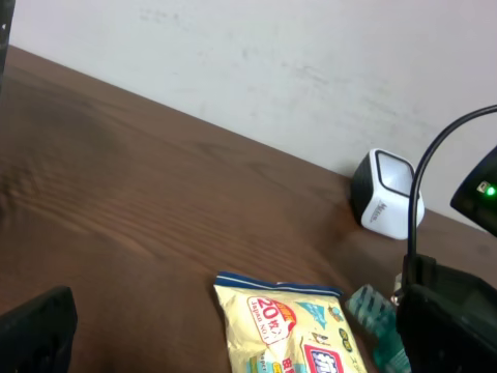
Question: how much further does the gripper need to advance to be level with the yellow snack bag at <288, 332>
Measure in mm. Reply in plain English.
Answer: It's 111 millimetres.

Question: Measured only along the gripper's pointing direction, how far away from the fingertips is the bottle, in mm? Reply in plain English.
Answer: About 167 millimetres along the axis.

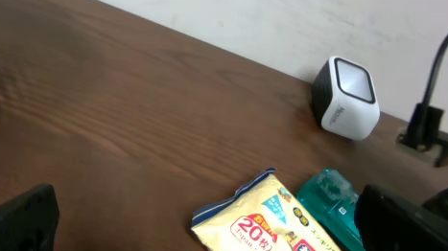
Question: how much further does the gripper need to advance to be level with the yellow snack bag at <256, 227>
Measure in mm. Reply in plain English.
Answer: It's 111 millimetres.

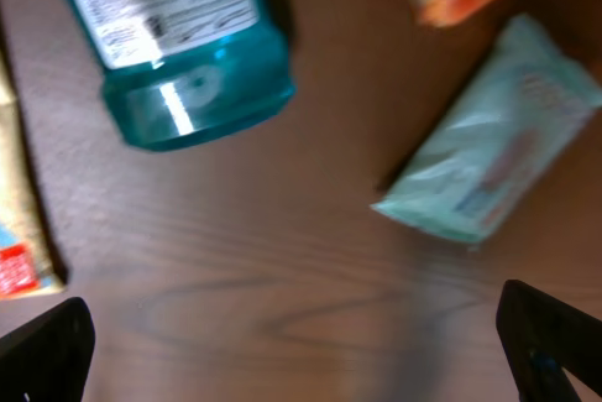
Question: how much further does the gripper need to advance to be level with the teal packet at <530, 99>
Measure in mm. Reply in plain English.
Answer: It's 136 millimetres.

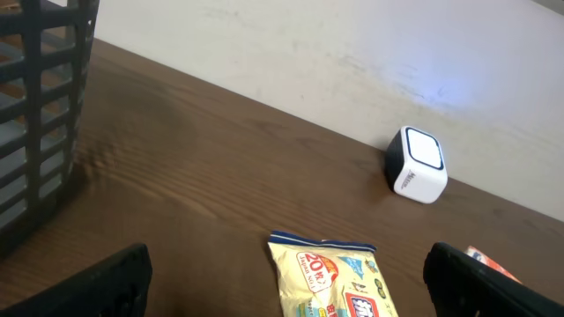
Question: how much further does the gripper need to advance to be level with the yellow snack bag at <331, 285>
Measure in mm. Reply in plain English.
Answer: It's 106 millimetres.

